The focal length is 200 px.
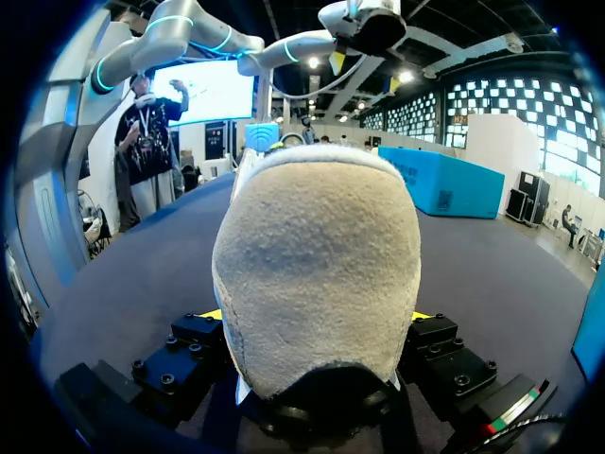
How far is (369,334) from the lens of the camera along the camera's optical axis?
52 mm

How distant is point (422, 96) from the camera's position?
5.06m

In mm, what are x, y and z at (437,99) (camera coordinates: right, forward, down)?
(3990, 4527, -4364)

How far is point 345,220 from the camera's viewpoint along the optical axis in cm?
5.1

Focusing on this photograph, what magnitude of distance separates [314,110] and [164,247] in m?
7.20

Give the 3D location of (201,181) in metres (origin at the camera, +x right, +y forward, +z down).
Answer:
(-2.307, 3.464, -1.044)

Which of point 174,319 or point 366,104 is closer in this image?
point 174,319

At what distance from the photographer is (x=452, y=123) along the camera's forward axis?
4449mm

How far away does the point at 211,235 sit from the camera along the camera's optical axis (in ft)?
0.89

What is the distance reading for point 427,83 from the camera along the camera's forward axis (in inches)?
170.97

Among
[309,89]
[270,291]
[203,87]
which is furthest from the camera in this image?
[309,89]

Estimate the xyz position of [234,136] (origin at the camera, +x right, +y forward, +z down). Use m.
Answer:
(-1.825, 3.858, -2.169)

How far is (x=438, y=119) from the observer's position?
4780mm

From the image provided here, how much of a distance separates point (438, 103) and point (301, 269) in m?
7.36

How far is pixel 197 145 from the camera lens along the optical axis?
142.70 inches

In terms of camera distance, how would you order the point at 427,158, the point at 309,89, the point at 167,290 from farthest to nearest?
the point at 309,89
the point at 427,158
the point at 167,290

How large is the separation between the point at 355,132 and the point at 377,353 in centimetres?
708.2

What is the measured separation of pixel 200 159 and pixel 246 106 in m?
3.18

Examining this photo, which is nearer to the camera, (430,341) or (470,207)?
(430,341)

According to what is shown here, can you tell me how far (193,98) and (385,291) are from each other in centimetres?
207.9

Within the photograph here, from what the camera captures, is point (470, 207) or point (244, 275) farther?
point (470, 207)

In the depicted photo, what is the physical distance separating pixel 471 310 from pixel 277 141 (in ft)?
10.47

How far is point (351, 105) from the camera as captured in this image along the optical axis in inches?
243.86
